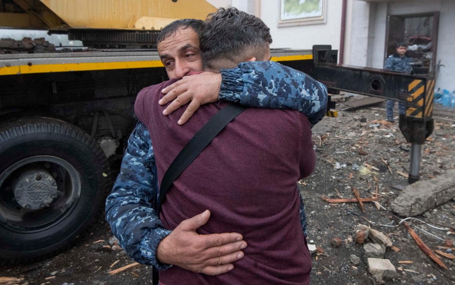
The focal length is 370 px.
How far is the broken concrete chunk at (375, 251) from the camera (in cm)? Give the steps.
Opposite edges: (363, 248), (385, 250)
True size: about 19.6 cm
Apparent size = sqrt((385 - 363)^2 + (250 - 248)^2) = 22 px
Depth = focal length * true size / apparent size = 370 * 19.6 / 22 = 329.6 cm
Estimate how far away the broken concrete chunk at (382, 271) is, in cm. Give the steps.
Opposite edges: (368, 271), (396, 271)
True size: about 22.0 cm
Apparent size = 396 - 368 = 28 px
Depth = focal length * true size / apparent size = 370 * 22.0 / 28 = 290.7 cm
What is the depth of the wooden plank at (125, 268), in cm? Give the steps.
Opposite edges: (108, 274), (138, 263)
True size: about 26.6 cm
Apparent size = sqrt((138 - 108)^2 + (274 - 263)^2) = 32 px
Depth = focal length * true size / apparent size = 370 * 26.6 / 32 = 307.6 cm
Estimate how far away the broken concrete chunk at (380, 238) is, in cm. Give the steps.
Opposite edges: (368, 233), (392, 243)
True size: about 23.9 cm
Apparent size = sqrt((392 - 368)^2 + (243 - 233)^2) = 26 px
Depth = focal length * true size / apparent size = 370 * 23.9 / 26 = 340.1 cm
